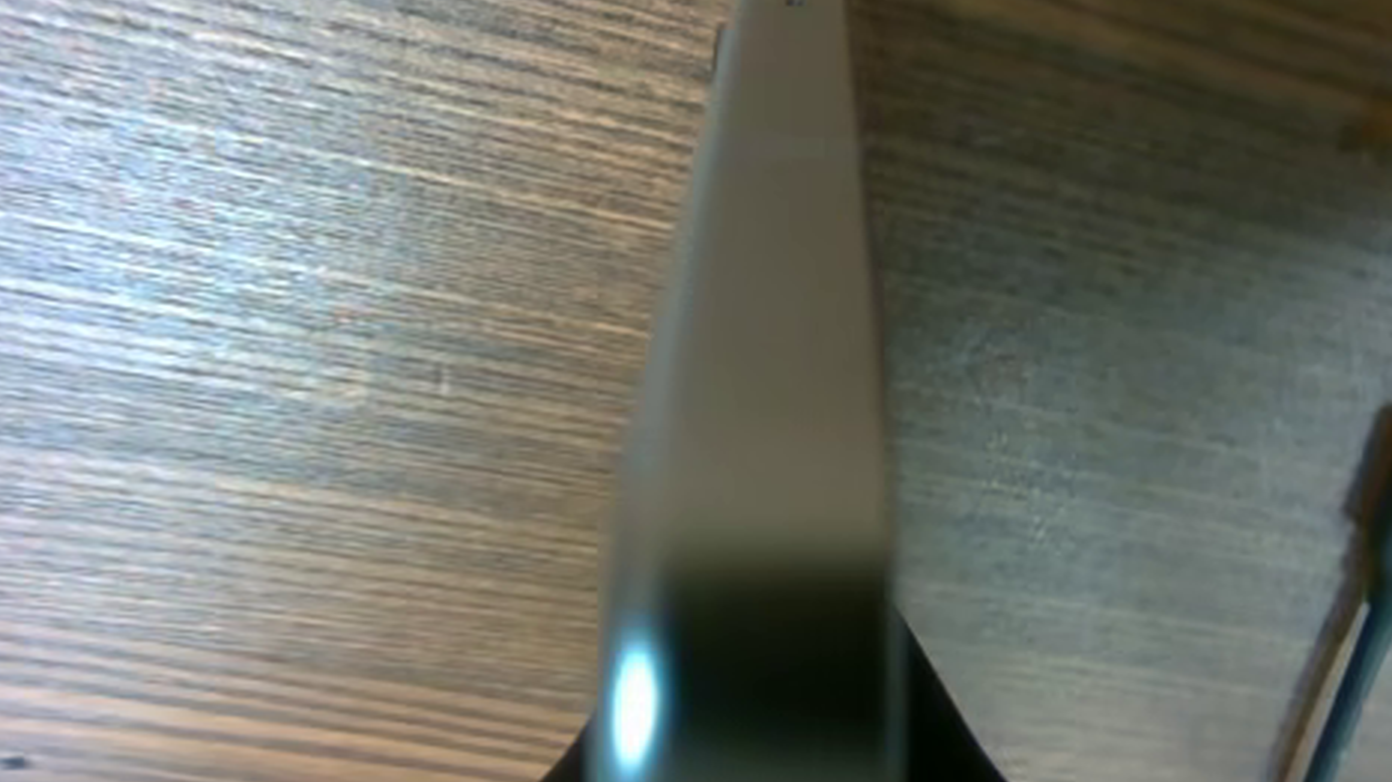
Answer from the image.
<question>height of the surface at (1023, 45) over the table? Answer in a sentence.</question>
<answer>Its height is 0mm.</answer>
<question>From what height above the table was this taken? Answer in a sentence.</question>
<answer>The camera is at 94mm.</answer>
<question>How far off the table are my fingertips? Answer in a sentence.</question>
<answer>I'd estimate 32mm.</answer>
